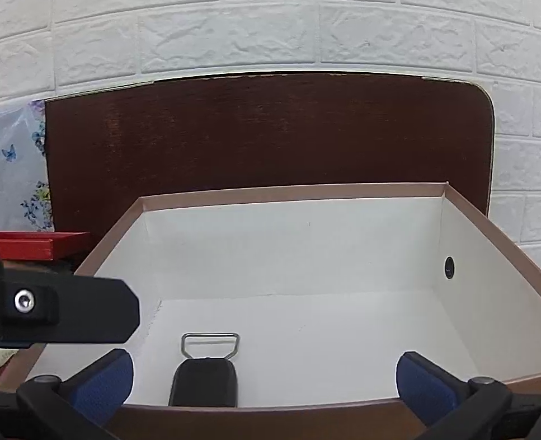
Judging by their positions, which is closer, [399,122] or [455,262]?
[455,262]

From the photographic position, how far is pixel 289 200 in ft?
1.274

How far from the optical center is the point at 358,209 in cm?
38.9

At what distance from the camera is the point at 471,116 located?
40.6 centimetres

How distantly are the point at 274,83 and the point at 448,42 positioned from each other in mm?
221

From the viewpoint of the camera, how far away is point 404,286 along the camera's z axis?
41.7 centimetres

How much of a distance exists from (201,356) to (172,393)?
0.060m

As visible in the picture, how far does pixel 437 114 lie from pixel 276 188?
7.50 inches

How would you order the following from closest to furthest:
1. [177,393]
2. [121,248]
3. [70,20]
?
[177,393] → [121,248] → [70,20]

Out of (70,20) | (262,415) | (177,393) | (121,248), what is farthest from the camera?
(70,20)

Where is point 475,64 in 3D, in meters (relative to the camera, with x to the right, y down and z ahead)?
(0.248, -0.194, 0.439)

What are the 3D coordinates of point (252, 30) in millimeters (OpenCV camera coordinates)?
(-20, -205, 417)

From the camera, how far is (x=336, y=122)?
16.09 inches

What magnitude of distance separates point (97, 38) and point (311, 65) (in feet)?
0.783

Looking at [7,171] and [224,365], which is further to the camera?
[7,171]

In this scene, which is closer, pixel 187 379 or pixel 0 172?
pixel 187 379

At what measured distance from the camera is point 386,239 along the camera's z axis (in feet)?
1.308

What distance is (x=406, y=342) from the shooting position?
0.345 metres

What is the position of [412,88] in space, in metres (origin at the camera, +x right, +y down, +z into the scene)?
(0.146, -0.138, 0.399)

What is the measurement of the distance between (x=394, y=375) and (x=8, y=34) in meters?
0.546

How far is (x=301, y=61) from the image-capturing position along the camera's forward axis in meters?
0.431

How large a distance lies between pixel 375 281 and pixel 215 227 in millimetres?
170

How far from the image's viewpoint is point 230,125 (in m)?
0.407
